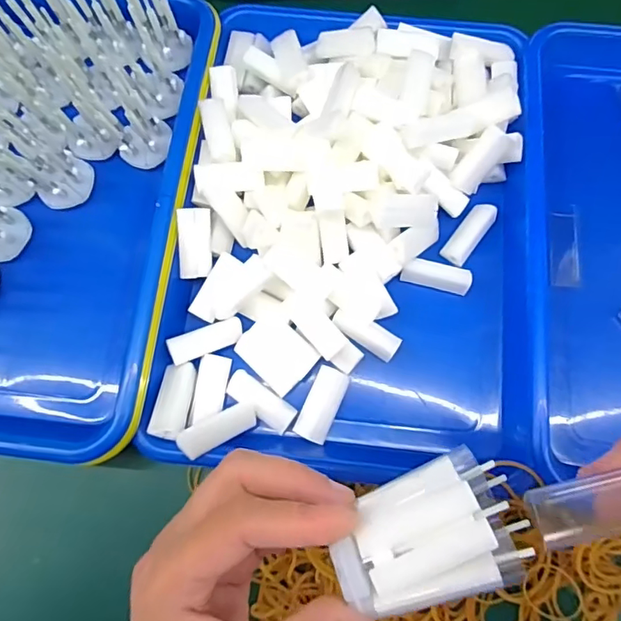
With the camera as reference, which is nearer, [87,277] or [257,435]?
[257,435]

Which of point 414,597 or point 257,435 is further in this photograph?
point 257,435

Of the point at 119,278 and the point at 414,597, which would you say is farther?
the point at 119,278

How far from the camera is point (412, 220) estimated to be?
1.060ft

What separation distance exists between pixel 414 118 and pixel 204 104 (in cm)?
14.4

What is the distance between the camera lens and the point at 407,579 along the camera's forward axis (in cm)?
17.8

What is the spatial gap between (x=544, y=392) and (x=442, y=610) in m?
0.135

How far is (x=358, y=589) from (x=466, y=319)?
0.202m

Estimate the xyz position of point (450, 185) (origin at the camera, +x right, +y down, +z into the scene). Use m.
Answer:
(0.097, -0.087, 0.339)

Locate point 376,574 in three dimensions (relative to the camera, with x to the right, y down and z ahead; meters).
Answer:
(0.023, 0.092, 0.179)

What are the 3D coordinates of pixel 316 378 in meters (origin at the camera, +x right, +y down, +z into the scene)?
(0.004, 0.043, 0.322)

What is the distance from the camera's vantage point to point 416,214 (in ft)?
1.057

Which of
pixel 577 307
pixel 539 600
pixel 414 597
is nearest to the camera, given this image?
pixel 414 597

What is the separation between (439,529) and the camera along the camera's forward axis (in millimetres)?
179

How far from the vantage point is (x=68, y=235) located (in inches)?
13.82

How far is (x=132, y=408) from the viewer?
29.6 cm

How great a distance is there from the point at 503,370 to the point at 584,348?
0.055 metres

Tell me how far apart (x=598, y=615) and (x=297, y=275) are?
0.263 metres

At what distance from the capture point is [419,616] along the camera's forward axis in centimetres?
28.1

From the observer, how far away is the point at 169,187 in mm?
323

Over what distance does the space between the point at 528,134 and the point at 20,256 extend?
36.0cm

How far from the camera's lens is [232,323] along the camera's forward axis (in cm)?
32.6

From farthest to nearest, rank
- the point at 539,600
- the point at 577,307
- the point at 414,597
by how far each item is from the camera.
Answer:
the point at 577,307 → the point at 539,600 → the point at 414,597
